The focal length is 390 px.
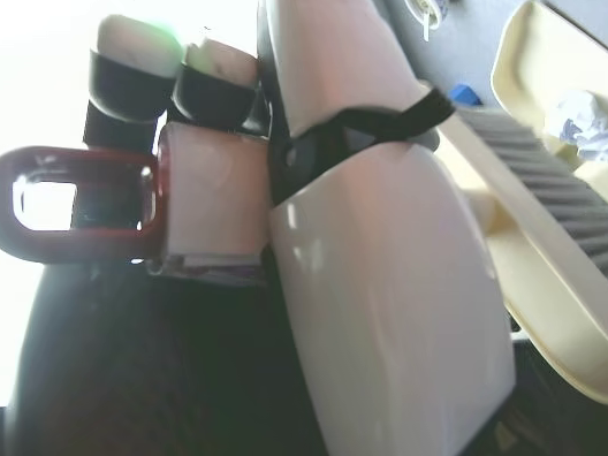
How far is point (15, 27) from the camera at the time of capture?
0.351m

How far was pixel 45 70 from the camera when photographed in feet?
1.255

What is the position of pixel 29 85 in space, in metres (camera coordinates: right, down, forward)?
(-0.276, -0.143, 0.384)

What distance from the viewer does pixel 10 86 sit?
0.376 meters

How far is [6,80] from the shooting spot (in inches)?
14.64

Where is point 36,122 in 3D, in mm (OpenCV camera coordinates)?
(-285, -112, 406)

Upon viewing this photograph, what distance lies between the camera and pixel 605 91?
0.819 feet

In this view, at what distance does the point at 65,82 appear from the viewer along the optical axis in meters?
0.397

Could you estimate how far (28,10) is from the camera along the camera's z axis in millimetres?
349

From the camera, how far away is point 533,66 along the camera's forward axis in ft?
0.977

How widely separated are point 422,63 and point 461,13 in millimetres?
181

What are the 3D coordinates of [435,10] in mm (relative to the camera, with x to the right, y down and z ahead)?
(111, -183, 327)

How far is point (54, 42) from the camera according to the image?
372mm
